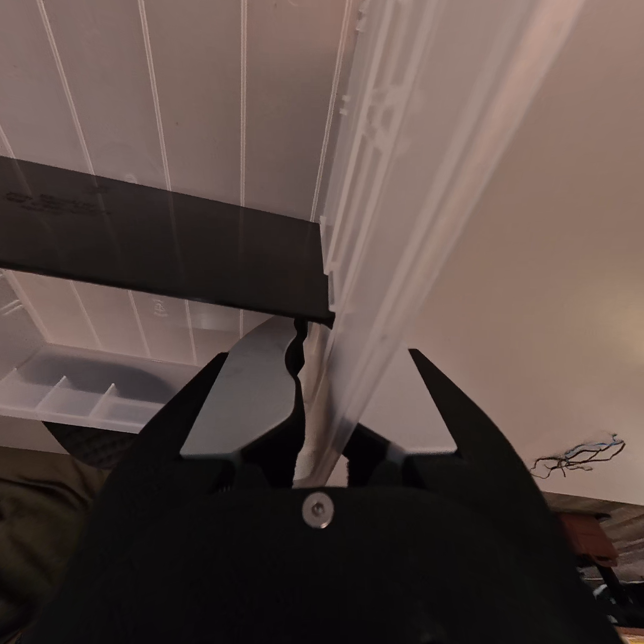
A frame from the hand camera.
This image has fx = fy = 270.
How much distance separates the camera from point x=40, y=119? I need it in inches.
=> 5 inches
Along the viewing direction, how far away is point x=304, y=19? I need it in inches.
=> 4 inches
Depth comparison between point x=232, y=229 and point x=121, y=419: which is farther?
=> Point x=121, y=419
